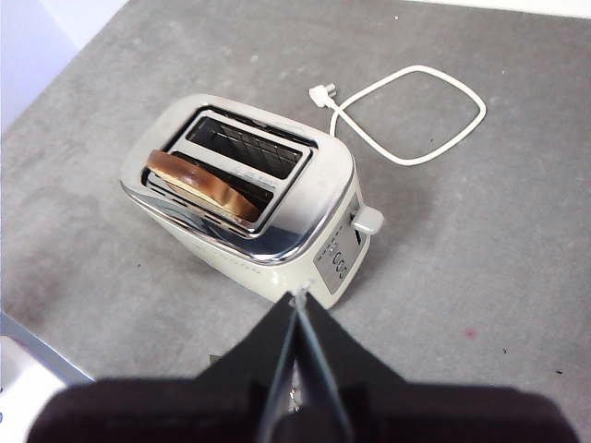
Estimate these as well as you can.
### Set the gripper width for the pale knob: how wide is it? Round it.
Around 0.03 metres, I'd say.

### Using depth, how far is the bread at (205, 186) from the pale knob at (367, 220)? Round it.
0.16 metres or so.

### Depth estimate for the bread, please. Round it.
0.35 metres from the camera.

